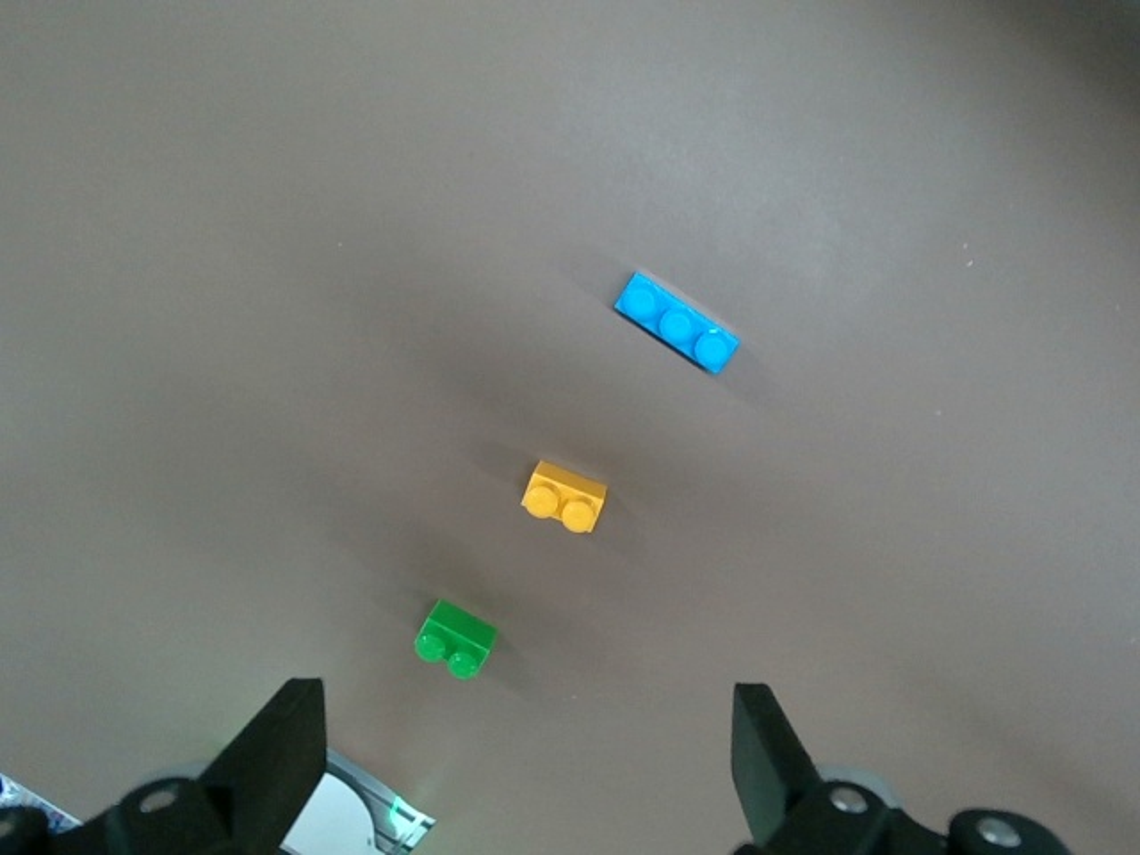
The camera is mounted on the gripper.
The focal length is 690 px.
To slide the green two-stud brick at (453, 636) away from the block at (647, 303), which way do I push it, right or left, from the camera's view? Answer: left
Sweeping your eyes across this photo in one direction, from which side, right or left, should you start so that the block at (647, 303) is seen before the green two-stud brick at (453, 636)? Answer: right
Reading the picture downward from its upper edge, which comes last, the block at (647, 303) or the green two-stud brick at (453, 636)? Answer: the green two-stud brick
